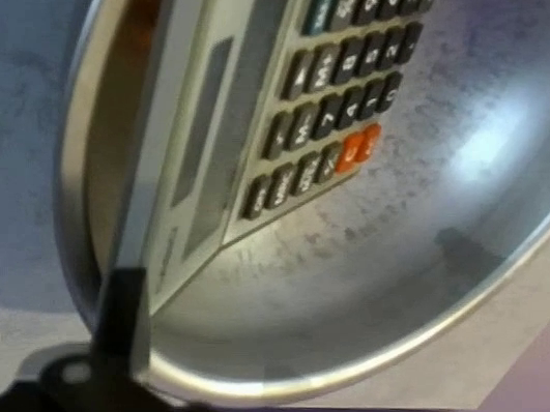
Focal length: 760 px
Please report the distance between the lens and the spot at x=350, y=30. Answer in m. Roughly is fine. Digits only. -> 0.20
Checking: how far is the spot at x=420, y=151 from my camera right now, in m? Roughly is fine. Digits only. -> 0.26
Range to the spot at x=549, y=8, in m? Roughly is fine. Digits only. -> 0.23
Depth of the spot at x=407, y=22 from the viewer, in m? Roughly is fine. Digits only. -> 0.23
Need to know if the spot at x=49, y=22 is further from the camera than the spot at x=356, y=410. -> no
